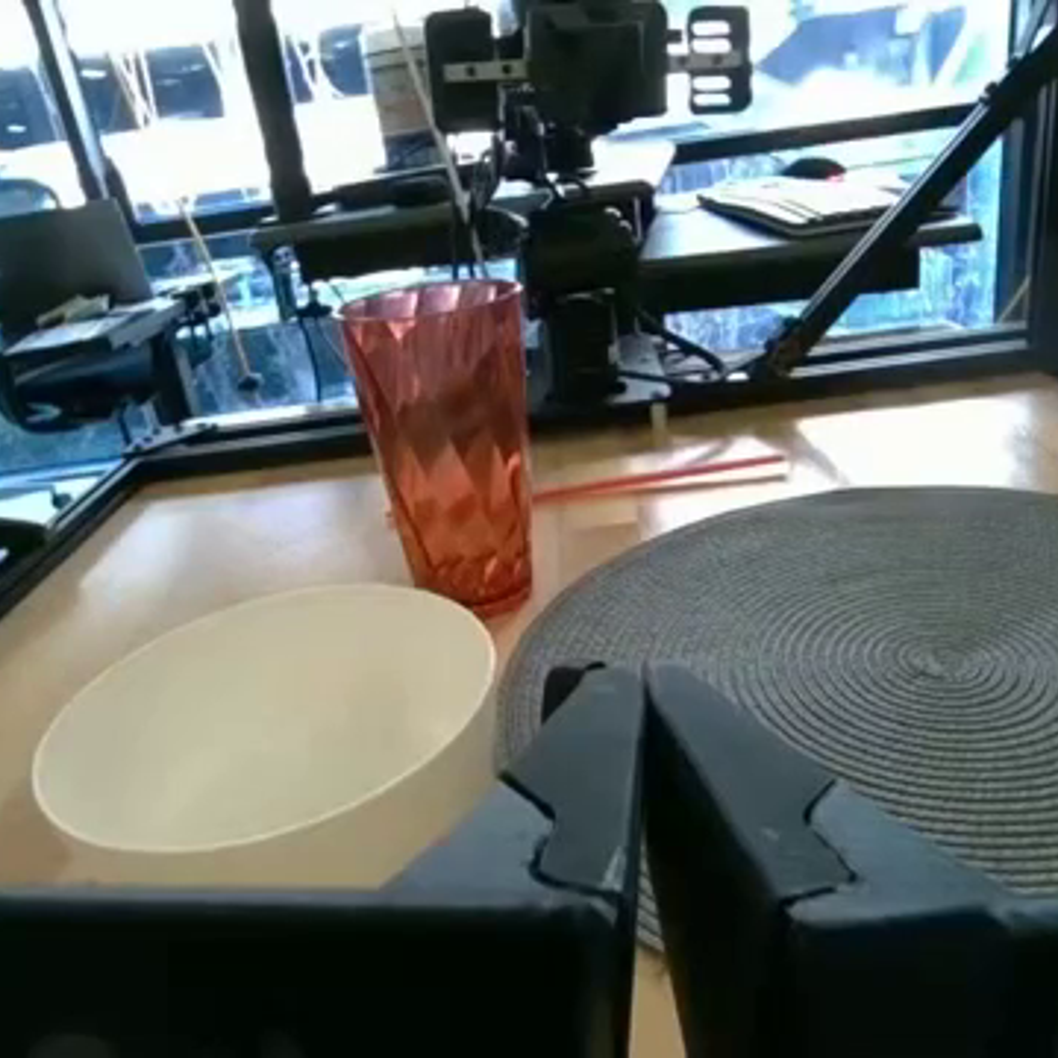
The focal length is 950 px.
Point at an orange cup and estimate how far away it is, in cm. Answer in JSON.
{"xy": [430, 336], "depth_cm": 44.8}
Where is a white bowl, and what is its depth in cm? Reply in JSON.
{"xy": [265, 759], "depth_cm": 39.7}
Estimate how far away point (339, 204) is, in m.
1.172
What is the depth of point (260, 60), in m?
1.072
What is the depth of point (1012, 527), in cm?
50.6
